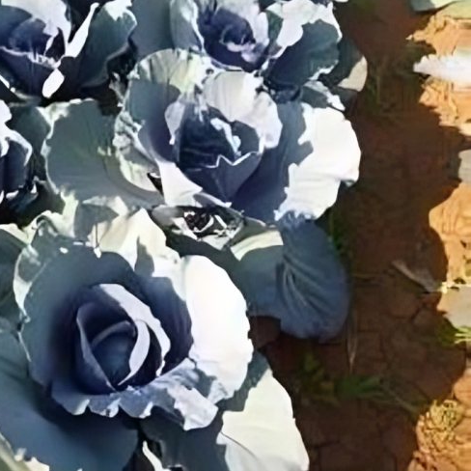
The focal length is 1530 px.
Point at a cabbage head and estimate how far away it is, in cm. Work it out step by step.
Pixel: (202, 146)
Endpoints: (48, 134), (358, 154)
Size in the image = √((358 - 48)² + (154 - 134)²) = 311 px
Actual size ≈ 46.5 cm
Depth = focal length × actual size / size in the image = 1530 × 46.5 / 311 = 228.8 cm
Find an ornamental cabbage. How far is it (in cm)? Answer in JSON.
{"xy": [127, 358], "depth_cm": 201.7}
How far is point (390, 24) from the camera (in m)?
2.980
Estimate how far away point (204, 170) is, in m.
2.253
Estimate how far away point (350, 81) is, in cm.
270.6
